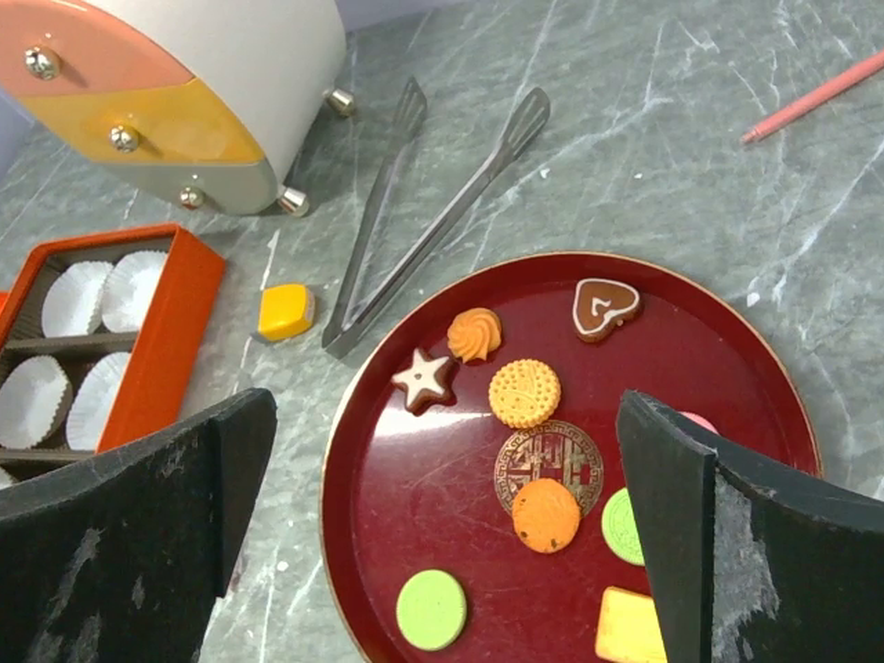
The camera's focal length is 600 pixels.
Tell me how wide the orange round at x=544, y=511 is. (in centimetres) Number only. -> 4
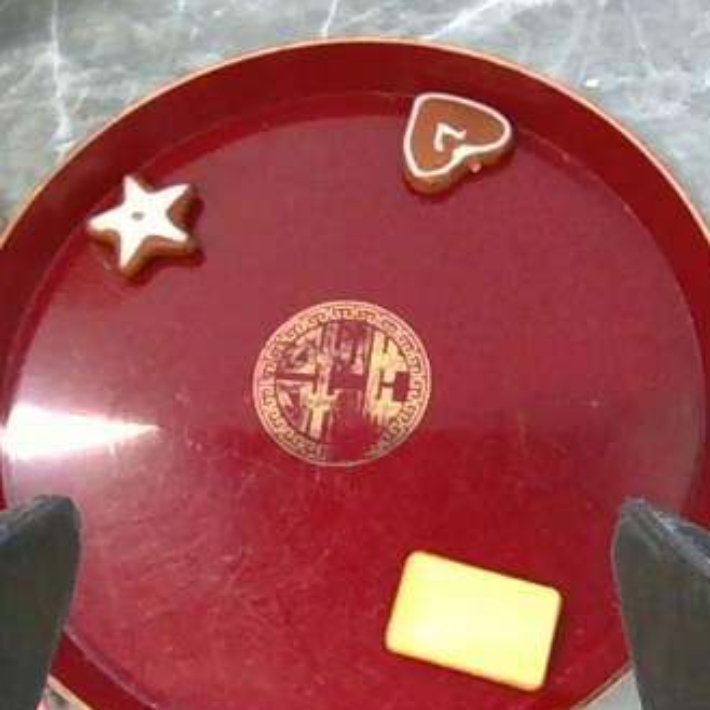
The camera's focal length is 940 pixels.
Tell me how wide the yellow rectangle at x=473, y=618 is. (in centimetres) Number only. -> 4
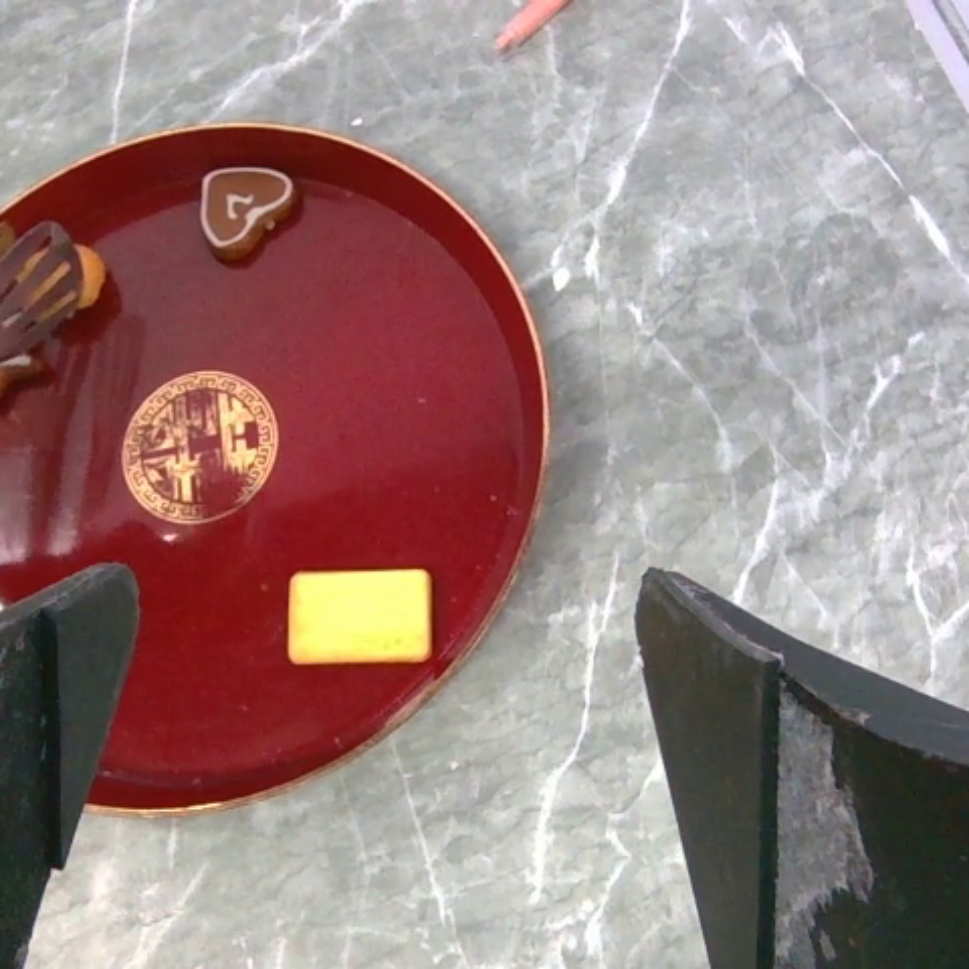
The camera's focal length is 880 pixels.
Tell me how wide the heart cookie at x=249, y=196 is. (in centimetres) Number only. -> 4
